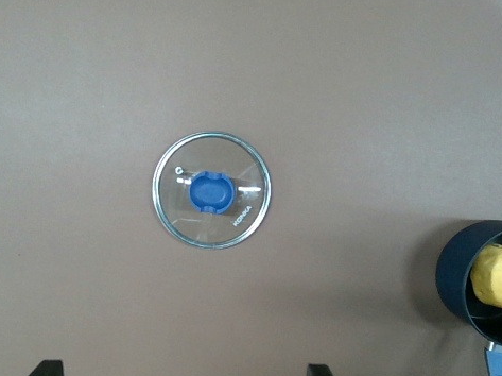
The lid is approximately 6.8 inches in width.
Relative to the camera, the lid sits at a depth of 21.8 inches.
